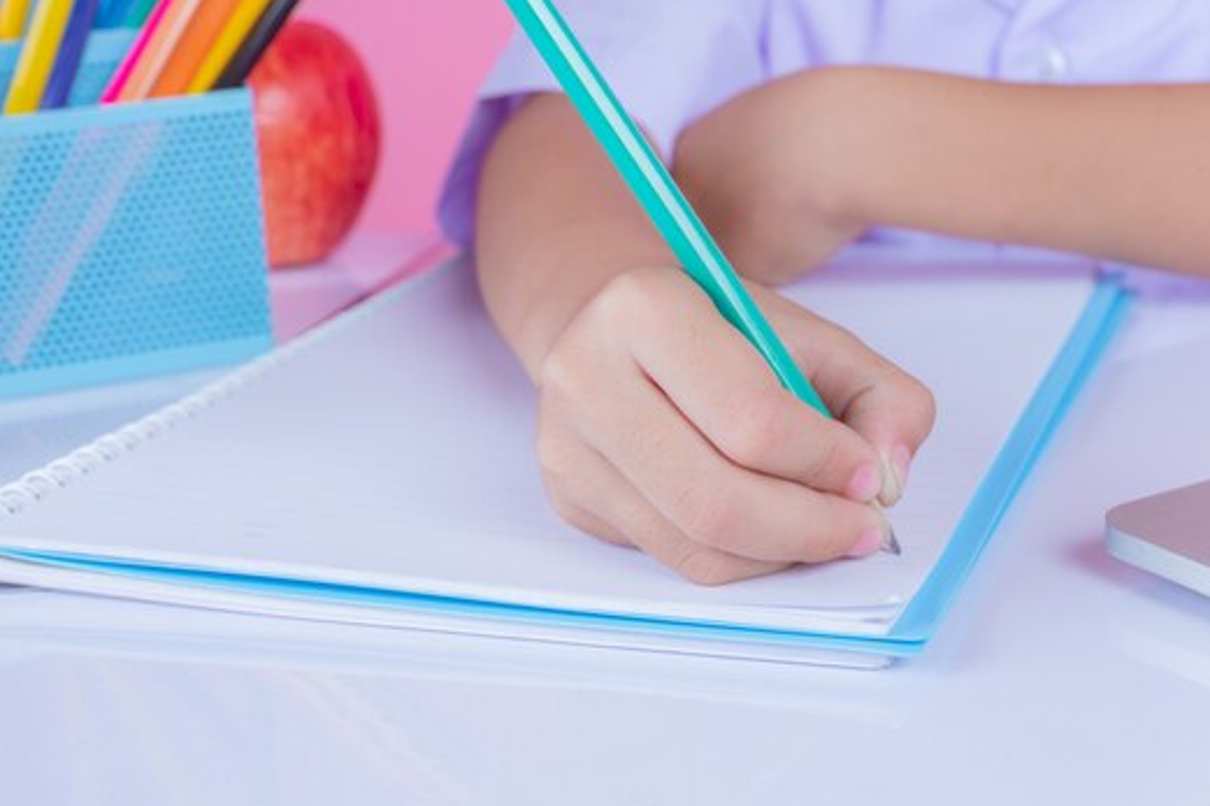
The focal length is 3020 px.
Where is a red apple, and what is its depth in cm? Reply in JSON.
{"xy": [312, 140], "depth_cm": 95.4}
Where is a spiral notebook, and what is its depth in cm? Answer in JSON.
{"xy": [465, 495], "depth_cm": 69.2}
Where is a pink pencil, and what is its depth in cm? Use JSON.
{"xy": [166, 1], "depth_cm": 81.5}
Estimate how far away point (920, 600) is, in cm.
62.7
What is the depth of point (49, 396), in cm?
82.3
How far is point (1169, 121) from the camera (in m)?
0.87
